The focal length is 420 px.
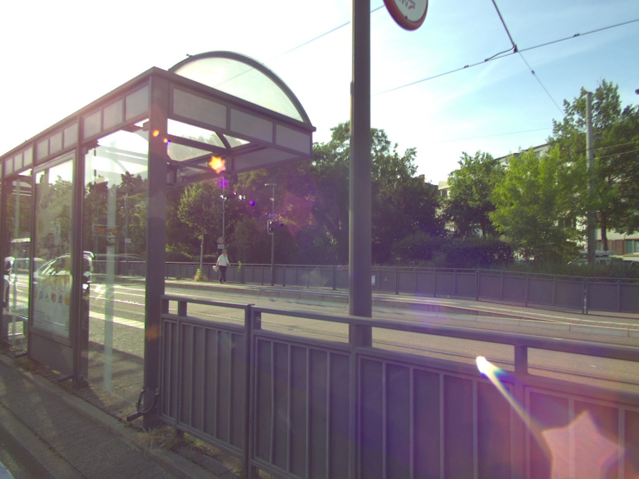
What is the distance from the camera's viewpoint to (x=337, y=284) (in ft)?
54.9

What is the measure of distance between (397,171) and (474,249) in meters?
17.5

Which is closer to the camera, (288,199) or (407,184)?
(288,199)

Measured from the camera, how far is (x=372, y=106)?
202 cm

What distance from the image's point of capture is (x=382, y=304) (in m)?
12.1

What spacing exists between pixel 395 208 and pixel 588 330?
23926mm

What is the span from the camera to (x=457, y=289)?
44.6 feet

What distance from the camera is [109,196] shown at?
11.4 feet

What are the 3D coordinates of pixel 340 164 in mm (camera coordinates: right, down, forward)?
(94, -329, 1908)

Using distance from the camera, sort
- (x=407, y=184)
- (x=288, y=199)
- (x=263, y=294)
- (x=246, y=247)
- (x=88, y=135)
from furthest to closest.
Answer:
1. (x=407, y=184)
2. (x=246, y=247)
3. (x=288, y=199)
4. (x=263, y=294)
5. (x=88, y=135)

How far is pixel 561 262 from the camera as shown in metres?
21.7

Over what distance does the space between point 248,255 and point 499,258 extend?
1718 cm

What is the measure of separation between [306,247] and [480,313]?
2814 cm

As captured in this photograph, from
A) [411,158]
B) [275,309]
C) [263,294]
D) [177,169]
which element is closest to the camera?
[177,169]

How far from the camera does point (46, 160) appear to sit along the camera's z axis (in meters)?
4.34

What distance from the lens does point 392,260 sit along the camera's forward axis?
1141 inches

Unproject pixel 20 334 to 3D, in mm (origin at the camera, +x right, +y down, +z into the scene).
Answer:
(-4733, 1458, 6495)

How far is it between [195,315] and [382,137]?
1014 cm

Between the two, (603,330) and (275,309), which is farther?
(275,309)

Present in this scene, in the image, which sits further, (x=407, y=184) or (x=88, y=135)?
(x=407, y=184)

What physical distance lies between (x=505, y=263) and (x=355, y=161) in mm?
24379

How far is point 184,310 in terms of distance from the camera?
40.0 feet

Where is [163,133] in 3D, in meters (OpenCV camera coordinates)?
(-1.16, -0.76, 3.08)
